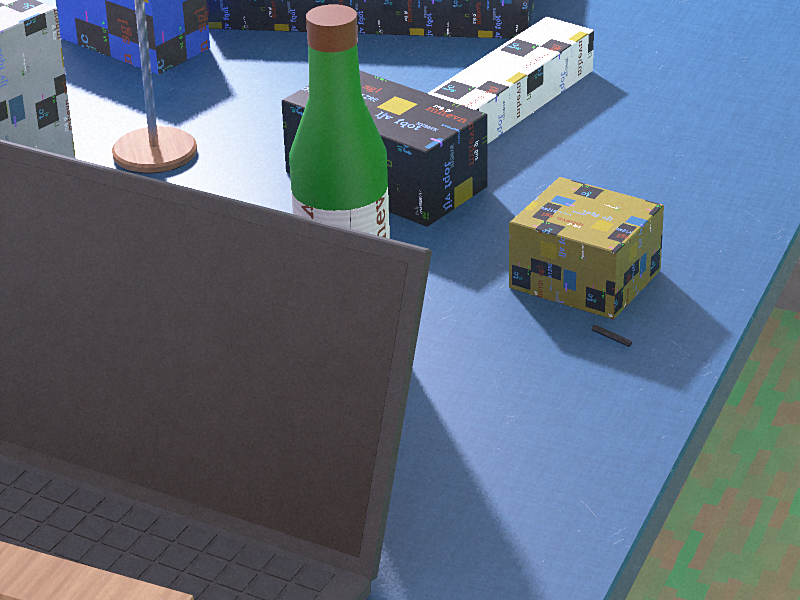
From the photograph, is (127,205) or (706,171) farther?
(706,171)

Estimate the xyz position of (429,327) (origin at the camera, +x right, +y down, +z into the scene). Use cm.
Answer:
(1.9, 1.8, 132.7)

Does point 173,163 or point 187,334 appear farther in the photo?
point 173,163

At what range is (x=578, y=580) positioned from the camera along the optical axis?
111.2 centimetres

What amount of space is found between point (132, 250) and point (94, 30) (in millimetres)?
580

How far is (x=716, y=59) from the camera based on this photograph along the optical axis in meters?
1.648

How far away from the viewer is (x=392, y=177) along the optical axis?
1.434m

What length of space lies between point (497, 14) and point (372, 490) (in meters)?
0.686

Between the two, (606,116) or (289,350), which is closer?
(289,350)

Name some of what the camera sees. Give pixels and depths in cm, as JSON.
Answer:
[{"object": "box", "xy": [585, 247], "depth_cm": 131.2}]

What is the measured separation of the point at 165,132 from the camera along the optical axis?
1.548 meters

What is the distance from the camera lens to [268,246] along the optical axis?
110.1 centimetres

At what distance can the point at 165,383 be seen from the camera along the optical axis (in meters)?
1.142

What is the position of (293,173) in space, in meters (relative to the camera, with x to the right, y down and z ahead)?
(-0.065, -0.077, 1.235)

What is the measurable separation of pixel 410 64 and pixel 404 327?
0.620 metres

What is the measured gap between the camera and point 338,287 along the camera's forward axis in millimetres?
1085

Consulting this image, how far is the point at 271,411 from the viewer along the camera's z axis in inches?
43.84
